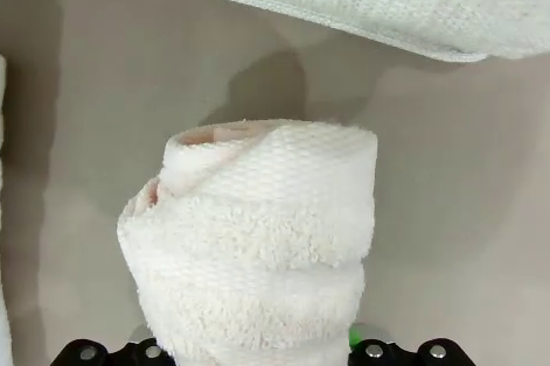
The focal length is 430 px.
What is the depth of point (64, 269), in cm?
18.4
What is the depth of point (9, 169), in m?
0.17
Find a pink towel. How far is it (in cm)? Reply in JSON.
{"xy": [251, 238], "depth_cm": 9.1}
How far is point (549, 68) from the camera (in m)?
0.14
